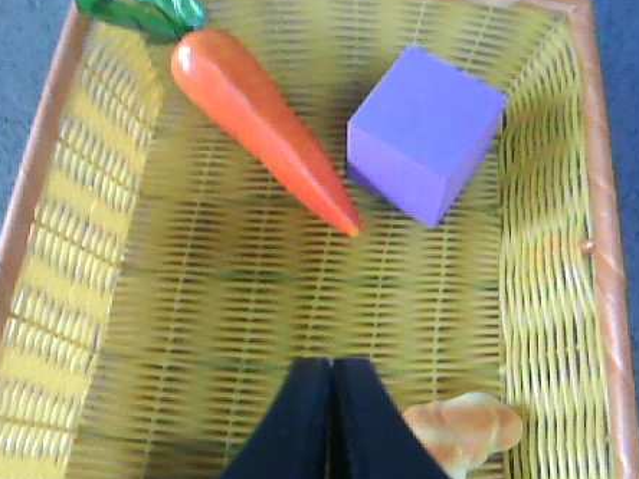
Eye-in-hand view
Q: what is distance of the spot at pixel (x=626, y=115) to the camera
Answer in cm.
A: The camera is 44.9cm from the spot at pixel (x=626, y=115).
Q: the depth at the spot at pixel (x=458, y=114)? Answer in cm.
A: Its depth is about 36.3cm.
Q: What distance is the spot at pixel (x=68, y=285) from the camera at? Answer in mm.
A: Approximately 356mm.
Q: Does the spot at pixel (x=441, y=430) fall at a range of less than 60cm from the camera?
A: yes
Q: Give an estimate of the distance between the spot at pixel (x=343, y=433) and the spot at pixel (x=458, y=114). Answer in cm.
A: They're about 29.8cm apart.
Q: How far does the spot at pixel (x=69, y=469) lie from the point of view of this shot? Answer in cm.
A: Looks like 34.9cm.
